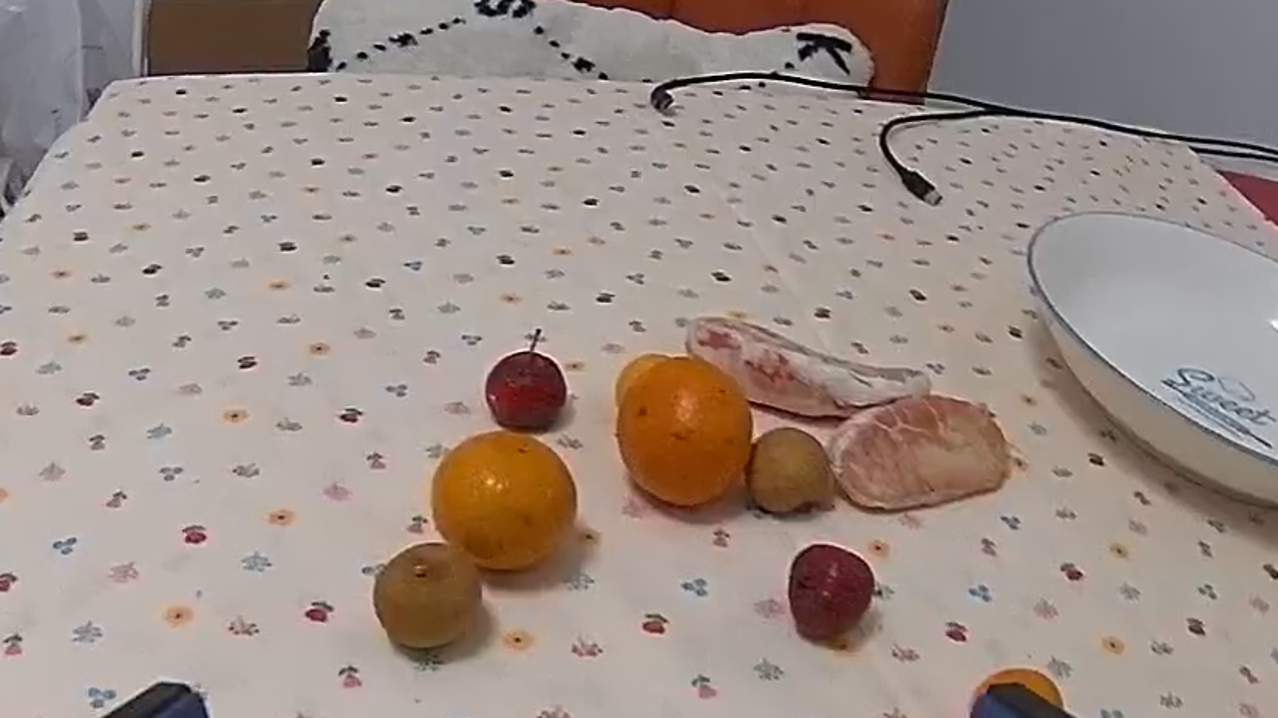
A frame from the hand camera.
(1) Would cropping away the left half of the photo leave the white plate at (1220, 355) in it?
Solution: yes
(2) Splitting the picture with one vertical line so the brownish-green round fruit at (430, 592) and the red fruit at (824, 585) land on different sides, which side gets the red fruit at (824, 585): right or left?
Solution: right
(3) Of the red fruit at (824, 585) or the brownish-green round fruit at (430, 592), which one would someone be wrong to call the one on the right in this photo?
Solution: the brownish-green round fruit
